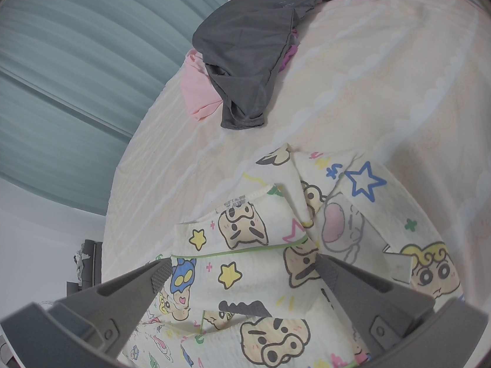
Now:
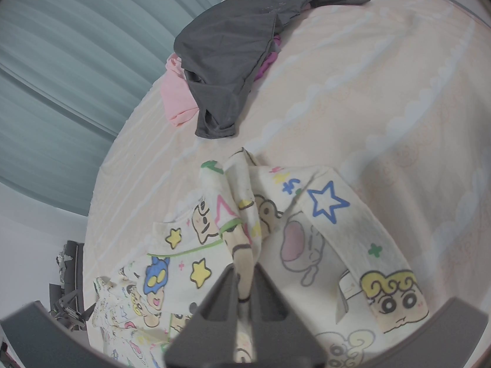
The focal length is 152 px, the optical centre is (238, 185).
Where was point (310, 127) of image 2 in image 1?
[340, 114]
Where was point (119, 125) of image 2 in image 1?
[133, 125]
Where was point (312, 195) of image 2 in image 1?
[350, 177]
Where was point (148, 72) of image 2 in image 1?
[159, 73]
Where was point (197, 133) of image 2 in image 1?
[223, 125]
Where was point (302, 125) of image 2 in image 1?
[332, 113]
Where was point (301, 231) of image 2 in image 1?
[340, 211]
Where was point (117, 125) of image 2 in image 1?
[130, 125]
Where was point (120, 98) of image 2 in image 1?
[133, 99]
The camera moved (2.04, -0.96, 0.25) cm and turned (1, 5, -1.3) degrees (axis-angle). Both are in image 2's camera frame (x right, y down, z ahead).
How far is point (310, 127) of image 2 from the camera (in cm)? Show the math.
In image 1: (340, 114)
Lens distortion: too large to triangulate
Depth by eye ≈ 12.0 cm
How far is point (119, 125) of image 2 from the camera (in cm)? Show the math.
In image 1: (133, 125)
Lens distortion: too large to triangulate
Depth by eye ≈ 117.3 cm
